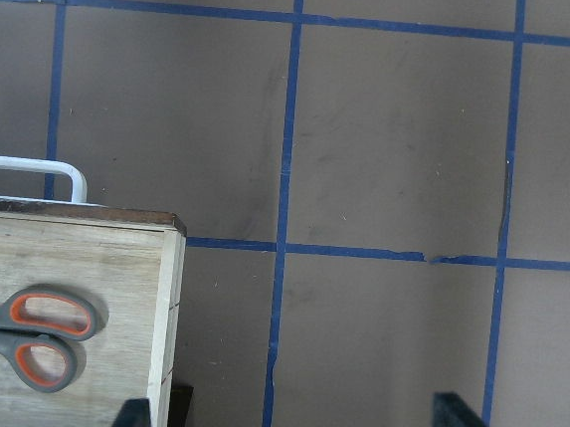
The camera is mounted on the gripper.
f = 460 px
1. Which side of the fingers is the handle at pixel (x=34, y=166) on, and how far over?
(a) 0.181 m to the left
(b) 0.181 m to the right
(a)
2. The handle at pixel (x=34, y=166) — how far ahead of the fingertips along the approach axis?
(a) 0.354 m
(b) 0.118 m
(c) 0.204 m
(c)
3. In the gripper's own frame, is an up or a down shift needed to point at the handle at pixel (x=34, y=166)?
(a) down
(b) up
(b)
